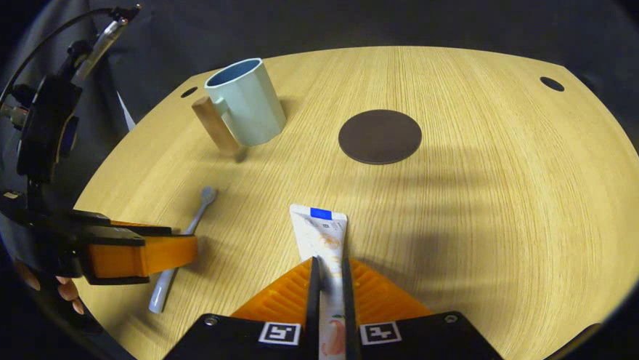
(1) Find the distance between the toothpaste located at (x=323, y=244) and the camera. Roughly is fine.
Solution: I'd estimate 15 cm.
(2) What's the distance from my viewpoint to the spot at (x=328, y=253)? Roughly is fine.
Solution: Roughly 15 cm from the viewpoint.
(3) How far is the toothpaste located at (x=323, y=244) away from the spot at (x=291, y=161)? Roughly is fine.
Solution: roughly 12 cm
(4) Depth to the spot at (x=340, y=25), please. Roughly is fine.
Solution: 38 cm or so.
